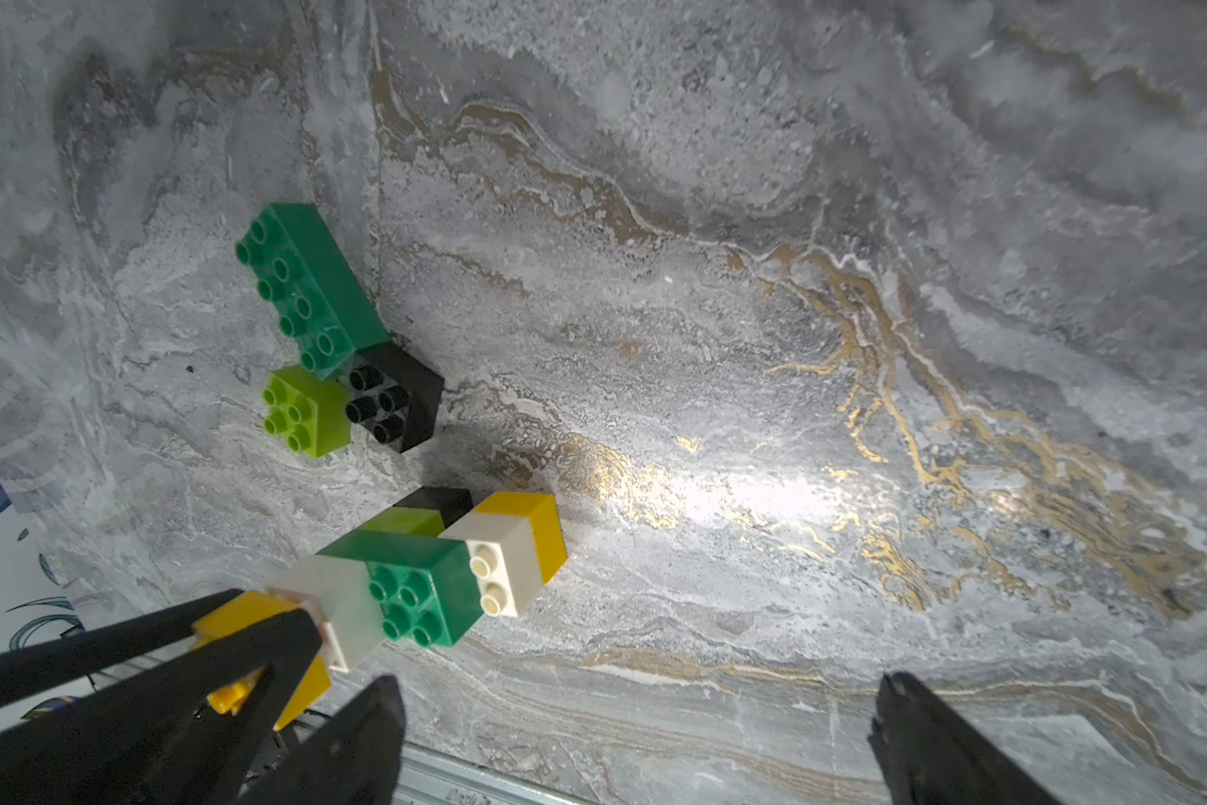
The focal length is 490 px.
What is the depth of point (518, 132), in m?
0.168
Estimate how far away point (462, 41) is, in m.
0.166
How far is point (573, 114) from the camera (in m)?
0.160
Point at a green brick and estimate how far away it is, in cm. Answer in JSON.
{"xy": [288, 249], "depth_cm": 20.4}
